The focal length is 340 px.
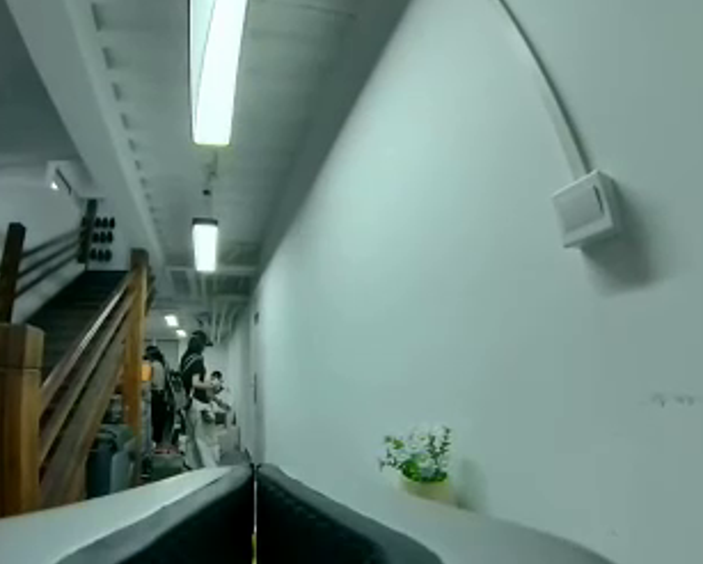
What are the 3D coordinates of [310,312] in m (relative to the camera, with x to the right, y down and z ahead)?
(-0.224, 0.171, 1.900)

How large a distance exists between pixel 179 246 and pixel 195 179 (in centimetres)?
121.5

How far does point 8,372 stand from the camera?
756 millimetres

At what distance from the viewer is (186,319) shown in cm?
345.0

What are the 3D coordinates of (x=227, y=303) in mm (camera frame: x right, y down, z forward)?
(-1329, 233, 3567)

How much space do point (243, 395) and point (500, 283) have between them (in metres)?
3.32

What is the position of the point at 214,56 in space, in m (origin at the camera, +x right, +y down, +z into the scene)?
(-0.443, -0.812, 1.040)

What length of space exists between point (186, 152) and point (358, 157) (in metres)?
1.31

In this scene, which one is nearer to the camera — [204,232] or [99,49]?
[99,49]

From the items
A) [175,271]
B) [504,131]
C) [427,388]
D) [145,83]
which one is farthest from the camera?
[175,271]

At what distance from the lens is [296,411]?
206.6 centimetres

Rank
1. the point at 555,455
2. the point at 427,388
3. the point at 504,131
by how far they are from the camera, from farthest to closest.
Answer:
the point at 427,388
the point at 504,131
the point at 555,455

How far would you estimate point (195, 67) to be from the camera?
42.32 inches

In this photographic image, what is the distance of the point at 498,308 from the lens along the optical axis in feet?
2.27

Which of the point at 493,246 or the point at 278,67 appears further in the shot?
the point at 278,67

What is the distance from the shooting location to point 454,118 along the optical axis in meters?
0.81

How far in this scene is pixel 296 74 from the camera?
1.60 metres

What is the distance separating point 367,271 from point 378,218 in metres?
0.19

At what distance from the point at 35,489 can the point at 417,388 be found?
133.6 cm

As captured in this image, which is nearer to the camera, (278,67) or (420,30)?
(420,30)

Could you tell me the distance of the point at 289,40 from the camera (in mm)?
1398

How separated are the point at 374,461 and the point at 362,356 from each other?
36.9 centimetres

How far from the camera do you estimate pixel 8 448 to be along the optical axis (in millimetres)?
694
